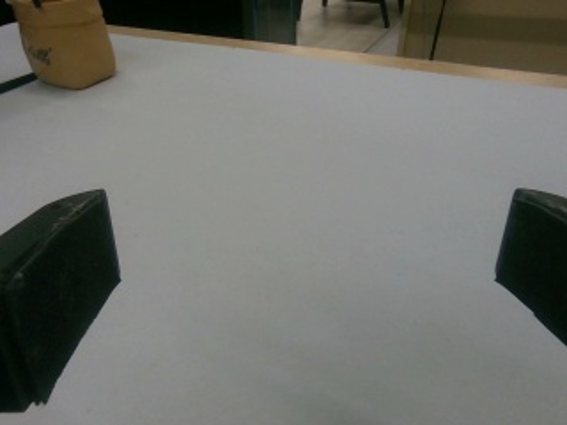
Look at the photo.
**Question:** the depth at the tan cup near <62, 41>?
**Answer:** 34.5 centimetres.

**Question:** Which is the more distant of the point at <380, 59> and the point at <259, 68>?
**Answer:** The point at <380, 59>.

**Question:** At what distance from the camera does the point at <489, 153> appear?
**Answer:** 26.4 centimetres.

